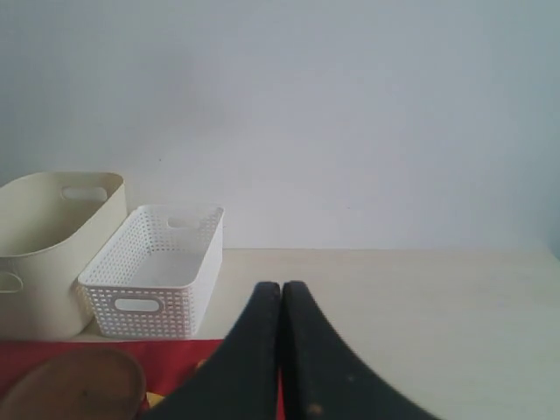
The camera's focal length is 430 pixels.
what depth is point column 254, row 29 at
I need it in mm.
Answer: Maybe 584 millimetres.
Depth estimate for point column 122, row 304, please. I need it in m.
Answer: The depth is 0.523 metres.
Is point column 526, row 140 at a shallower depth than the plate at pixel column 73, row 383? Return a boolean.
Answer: false
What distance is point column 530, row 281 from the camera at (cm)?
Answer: Approximately 64.7 centimetres.
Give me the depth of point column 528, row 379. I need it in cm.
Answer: 48.7 centimetres from the camera.
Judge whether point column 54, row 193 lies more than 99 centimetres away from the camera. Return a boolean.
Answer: false
